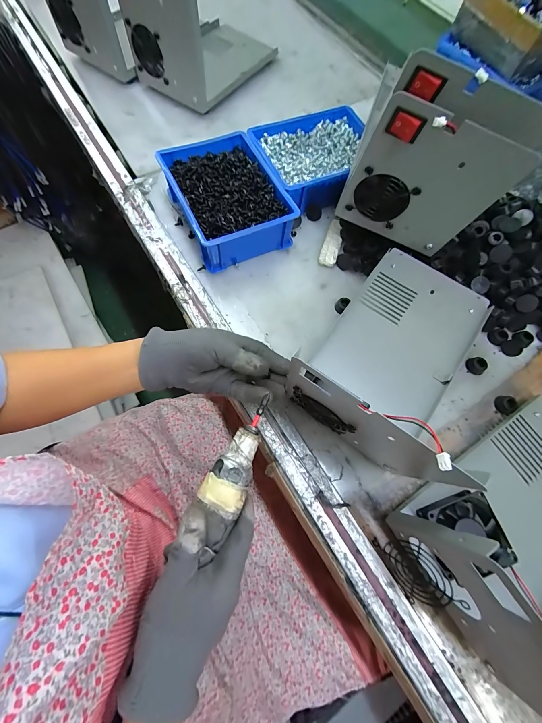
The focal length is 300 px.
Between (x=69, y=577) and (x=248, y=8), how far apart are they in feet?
3.637

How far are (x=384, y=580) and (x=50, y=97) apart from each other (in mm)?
978

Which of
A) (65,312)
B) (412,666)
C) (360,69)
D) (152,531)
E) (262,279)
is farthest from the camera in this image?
(65,312)

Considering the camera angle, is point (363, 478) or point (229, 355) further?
point (363, 478)

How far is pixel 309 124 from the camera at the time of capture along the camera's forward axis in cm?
50.0

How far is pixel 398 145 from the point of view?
1.003 ft

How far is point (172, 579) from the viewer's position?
22.0 cm

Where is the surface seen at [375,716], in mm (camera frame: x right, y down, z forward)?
(162, 550, 460)

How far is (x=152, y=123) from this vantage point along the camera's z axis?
55.3cm

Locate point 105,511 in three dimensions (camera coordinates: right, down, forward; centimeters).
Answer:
(-12.0, 10.8, 21.6)

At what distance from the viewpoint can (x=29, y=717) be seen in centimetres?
14.4

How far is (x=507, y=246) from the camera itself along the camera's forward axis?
0.419 metres

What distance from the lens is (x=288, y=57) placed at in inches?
25.89

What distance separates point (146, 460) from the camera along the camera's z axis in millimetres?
410

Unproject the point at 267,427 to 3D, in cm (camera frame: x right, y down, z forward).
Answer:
(-0.4, 8.0, 36.0)

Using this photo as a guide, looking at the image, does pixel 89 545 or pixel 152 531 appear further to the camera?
pixel 152 531

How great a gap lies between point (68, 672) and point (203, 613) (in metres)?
0.085

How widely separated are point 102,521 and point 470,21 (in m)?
0.930

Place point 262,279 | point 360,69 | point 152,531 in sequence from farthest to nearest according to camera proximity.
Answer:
point 360,69, point 262,279, point 152,531

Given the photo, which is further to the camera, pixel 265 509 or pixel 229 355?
pixel 265 509

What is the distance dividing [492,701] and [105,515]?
1.284 feet

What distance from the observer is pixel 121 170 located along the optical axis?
1.655 ft

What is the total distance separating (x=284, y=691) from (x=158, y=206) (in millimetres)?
691
